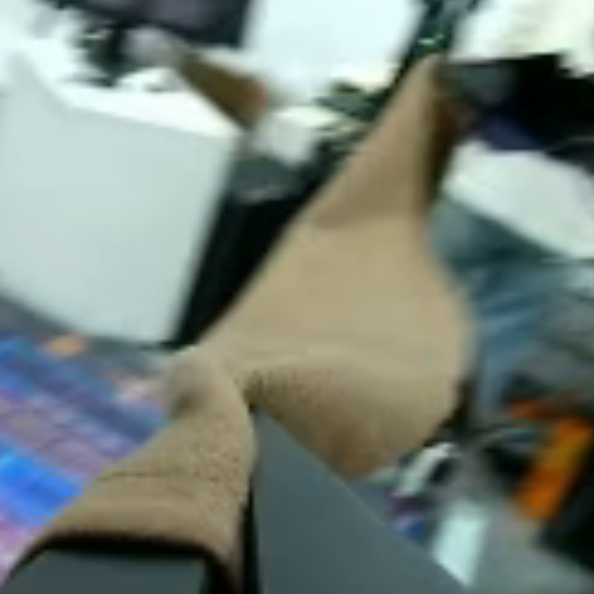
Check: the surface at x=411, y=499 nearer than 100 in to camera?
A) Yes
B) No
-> A
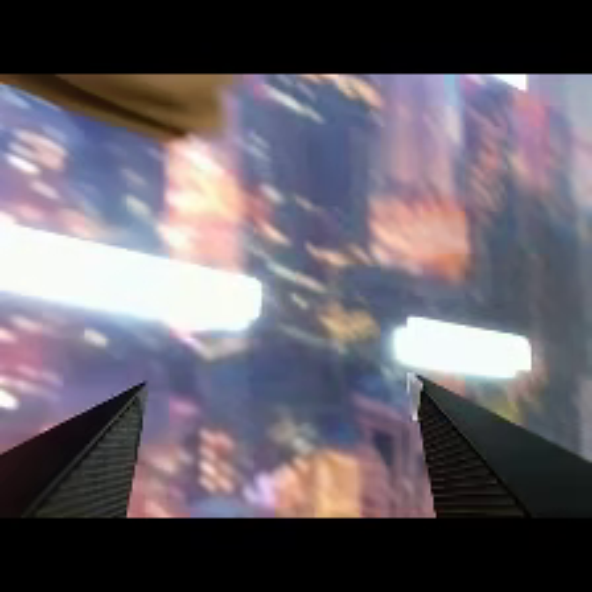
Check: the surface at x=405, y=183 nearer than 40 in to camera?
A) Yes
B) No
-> A
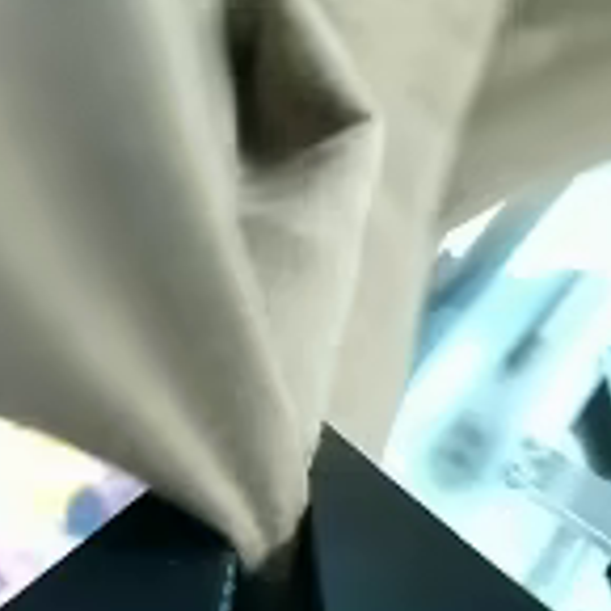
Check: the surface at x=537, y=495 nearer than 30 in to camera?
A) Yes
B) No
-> A
